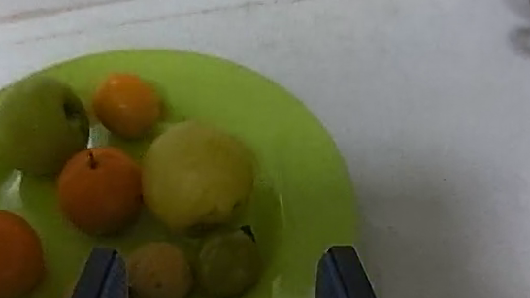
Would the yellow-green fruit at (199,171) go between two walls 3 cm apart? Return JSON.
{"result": false}
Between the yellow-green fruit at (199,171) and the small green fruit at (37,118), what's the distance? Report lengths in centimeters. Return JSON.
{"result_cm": 8.8}
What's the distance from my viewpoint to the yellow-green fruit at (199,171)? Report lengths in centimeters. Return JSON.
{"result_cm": 24.6}
